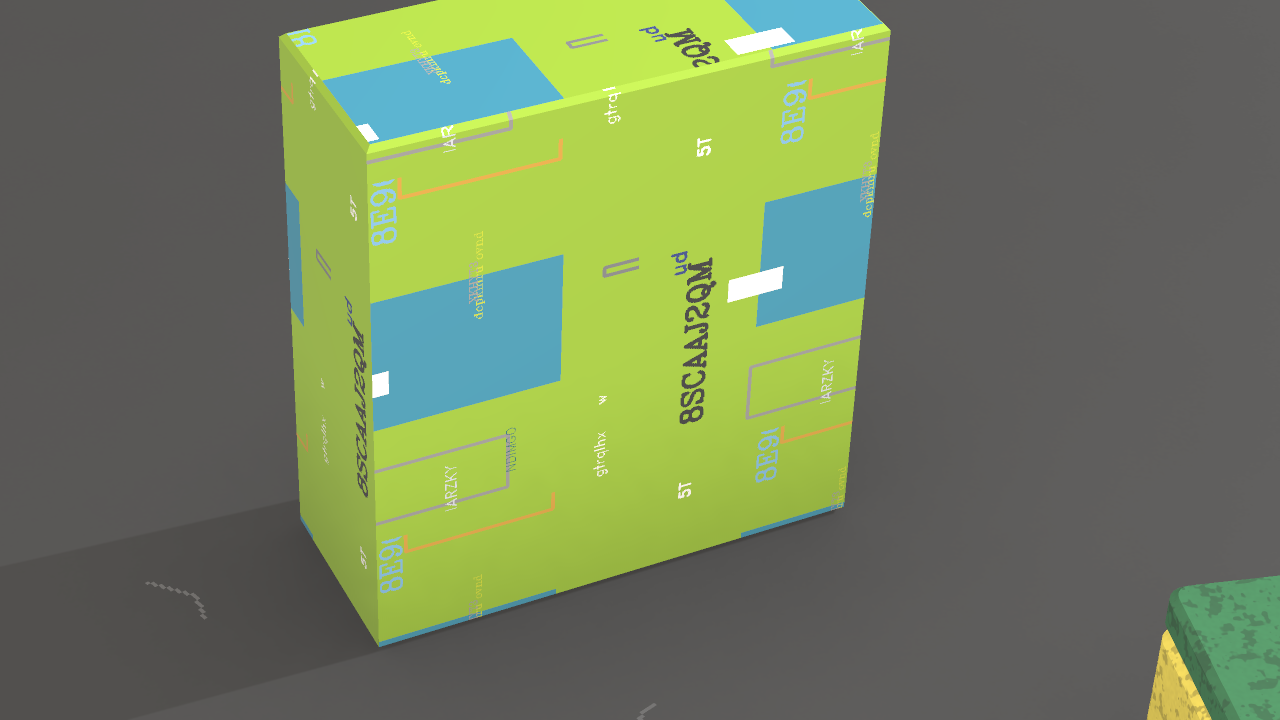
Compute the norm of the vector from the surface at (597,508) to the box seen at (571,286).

About 4.1 centimetres apart.

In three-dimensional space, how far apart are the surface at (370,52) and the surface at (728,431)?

Looks like 8.1 centimetres.

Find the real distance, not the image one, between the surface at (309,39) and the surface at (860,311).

Roughly 9.1 centimetres in a straight line.

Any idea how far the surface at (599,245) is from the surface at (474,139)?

About 2.8 centimetres.

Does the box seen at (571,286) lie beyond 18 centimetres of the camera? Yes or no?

yes

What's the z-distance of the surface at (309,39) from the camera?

Roughly 39.7 centimetres.

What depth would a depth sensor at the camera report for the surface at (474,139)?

That's 38.4 centimetres.

